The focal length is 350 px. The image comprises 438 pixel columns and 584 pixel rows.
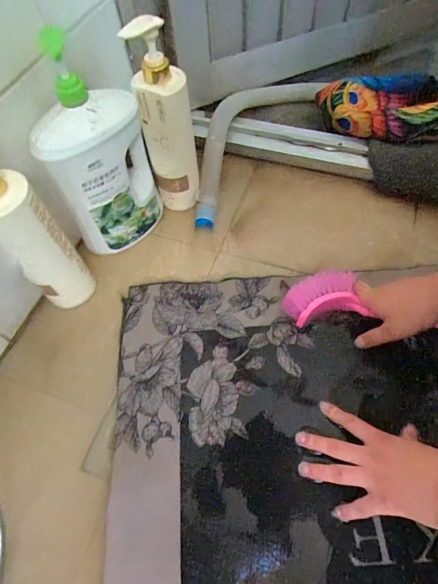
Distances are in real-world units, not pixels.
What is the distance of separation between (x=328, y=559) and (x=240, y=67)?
0.842 m

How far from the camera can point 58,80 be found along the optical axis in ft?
1.286

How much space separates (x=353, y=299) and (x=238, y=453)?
251mm

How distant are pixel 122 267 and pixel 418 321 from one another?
430 millimetres

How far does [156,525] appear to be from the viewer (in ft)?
1.313

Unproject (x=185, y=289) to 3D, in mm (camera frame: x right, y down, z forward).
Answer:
(-52, -5, 538)

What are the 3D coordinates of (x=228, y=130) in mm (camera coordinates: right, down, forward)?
(18, -316, 678)

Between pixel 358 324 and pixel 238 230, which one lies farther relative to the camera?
pixel 238 230

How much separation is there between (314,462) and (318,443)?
0.88 inches

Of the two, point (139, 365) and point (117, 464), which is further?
point (139, 365)

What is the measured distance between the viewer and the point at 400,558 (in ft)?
1.211

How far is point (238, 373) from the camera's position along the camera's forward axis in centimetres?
46.8

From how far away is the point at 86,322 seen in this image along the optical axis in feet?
1.763

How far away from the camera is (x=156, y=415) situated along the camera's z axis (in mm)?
452

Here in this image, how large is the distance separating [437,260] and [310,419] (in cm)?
33.0

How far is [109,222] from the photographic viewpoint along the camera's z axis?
534mm

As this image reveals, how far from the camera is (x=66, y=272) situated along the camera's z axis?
47.9cm

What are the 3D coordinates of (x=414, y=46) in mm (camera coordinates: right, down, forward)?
(507, -635, 897)

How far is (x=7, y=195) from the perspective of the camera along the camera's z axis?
372mm

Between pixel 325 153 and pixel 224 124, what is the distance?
21.2 cm

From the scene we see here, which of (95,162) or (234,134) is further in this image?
(234,134)

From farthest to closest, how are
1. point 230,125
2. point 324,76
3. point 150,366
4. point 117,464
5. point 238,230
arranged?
point 324,76 > point 230,125 > point 238,230 > point 150,366 > point 117,464

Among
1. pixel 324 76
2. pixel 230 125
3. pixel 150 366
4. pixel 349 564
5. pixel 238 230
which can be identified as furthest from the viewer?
pixel 324 76
